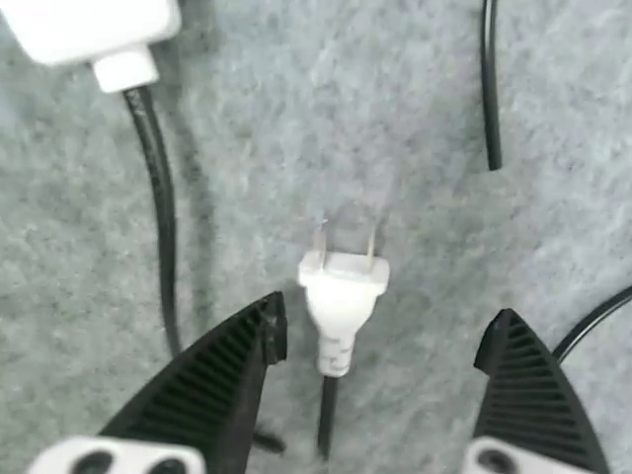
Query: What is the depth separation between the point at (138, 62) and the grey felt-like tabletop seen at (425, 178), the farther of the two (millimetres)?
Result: 35
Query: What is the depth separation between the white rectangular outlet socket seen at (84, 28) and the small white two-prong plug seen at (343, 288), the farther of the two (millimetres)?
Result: 39
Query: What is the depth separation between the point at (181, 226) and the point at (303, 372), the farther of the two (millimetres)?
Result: 26
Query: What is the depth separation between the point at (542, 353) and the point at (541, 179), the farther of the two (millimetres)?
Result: 31
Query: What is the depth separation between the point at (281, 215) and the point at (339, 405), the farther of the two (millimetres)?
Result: 31
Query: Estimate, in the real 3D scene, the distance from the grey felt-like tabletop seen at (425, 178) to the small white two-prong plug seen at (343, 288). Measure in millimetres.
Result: 39
